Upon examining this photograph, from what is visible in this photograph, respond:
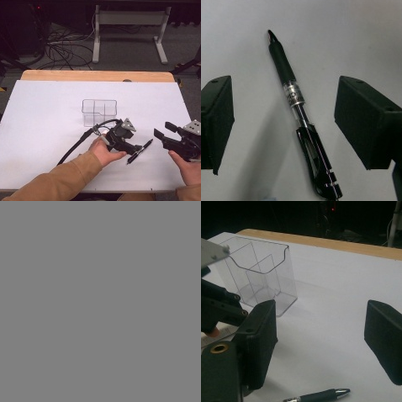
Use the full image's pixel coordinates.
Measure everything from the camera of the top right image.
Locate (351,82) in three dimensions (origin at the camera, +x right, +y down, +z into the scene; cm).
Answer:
(2.3, -0.8, 10.1)

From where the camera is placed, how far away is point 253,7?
19.0 centimetres

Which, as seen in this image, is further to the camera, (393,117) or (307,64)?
(307,64)

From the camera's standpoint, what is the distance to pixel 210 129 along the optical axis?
0.07 m

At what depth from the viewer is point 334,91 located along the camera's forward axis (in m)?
0.18

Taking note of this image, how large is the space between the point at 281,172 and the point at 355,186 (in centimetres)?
5.3

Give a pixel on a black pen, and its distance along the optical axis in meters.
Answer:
[301, 114], 0.147 meters

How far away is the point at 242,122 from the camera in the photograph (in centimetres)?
14.2

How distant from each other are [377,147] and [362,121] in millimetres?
12

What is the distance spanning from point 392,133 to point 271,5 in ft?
0.55

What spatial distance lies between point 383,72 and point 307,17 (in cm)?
8.9

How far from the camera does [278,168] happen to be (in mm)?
137

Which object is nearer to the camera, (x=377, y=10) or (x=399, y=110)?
(x=399, y=110)

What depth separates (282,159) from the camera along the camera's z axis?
5.51 inches

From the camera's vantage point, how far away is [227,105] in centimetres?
9.6

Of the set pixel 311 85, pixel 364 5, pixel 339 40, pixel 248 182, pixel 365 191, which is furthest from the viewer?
pixel 364 5

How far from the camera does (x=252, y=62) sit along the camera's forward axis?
16.5cm

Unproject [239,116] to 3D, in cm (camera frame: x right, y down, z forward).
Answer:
(-4.5, 1.2, 14.4)
